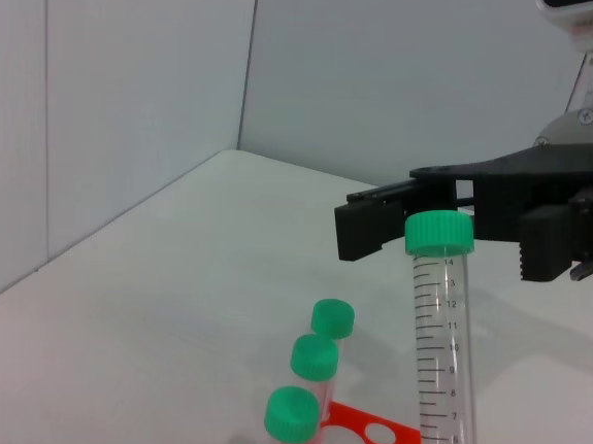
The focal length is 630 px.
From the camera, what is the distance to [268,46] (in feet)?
2.60

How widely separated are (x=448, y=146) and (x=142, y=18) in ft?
1.32

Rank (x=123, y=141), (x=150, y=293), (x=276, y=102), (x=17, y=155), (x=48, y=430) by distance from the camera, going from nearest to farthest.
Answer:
(x=48, y=430) → (x=17, y=155) → (x=150, y=293) → (x=123, y=141) → (x=276, y=102)

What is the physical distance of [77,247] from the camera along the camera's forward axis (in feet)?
1.79

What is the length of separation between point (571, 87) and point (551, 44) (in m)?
0.05

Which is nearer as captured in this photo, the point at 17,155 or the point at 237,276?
the point at 17,155

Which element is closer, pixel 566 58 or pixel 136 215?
pixel 136 215

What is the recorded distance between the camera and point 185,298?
0.51 meters

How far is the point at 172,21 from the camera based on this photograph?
0.60 m

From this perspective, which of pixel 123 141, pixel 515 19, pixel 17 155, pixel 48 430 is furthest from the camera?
pixel 515 19

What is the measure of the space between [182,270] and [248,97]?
1.156 ft

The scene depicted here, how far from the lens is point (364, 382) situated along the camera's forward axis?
45.2cm

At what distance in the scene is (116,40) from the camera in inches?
20.46

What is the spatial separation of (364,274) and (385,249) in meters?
0.06

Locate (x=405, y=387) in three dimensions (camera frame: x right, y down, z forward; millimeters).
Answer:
(79, 120, 454)

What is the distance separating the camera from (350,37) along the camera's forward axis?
2.497 feet

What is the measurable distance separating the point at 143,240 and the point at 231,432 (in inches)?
9.51

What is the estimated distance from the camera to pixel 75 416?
1.237 feet

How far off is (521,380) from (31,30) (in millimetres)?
435

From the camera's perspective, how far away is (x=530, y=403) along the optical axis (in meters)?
0.46

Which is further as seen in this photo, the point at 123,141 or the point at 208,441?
the point at 123,141

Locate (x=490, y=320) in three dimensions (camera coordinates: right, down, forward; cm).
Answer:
(17.2, 8.8, 55.9)

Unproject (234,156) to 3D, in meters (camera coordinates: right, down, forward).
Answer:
(-0.080, -0.086, 0.814)
